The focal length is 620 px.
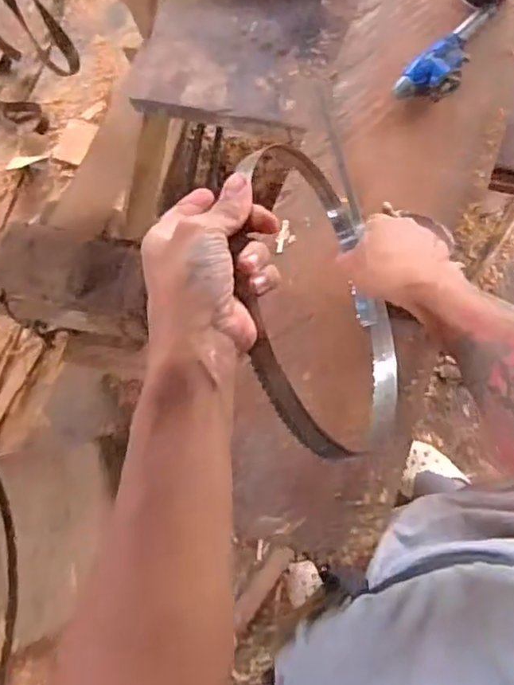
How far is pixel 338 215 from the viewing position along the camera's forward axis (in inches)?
23.36

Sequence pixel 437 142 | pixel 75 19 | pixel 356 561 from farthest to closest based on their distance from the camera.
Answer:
pixel 75 19
pixel 437 142
pixel 356 561

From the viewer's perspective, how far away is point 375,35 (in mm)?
664

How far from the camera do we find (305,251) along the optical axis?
63.3 cm

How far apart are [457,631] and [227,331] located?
8.47 inches

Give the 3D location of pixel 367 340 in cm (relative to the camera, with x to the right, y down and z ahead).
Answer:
(11.0, -0.5, 60.8)

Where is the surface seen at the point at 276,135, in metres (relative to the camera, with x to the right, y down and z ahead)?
(0.024, -0.257, 0.734)

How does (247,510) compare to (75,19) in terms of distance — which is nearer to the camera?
(247,510)

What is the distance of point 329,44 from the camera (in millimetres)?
739

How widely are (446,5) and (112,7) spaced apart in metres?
1.403

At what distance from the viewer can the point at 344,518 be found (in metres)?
0.586

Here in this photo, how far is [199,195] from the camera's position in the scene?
0.476 meters

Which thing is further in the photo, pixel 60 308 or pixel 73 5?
pixel 73 5

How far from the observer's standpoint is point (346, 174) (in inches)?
24.82

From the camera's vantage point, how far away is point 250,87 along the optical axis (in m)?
0.736

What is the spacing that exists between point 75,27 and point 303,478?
166.0cm

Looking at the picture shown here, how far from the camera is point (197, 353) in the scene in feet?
1.184

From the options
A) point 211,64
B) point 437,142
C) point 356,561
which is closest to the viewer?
point 356,561

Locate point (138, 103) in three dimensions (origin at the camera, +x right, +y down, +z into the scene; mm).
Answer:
(-155, -311, 771)

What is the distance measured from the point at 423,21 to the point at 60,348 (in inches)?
44.61

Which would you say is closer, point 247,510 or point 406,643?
point 406,643

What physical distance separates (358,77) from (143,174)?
0.578m

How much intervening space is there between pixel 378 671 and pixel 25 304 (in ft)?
3.397
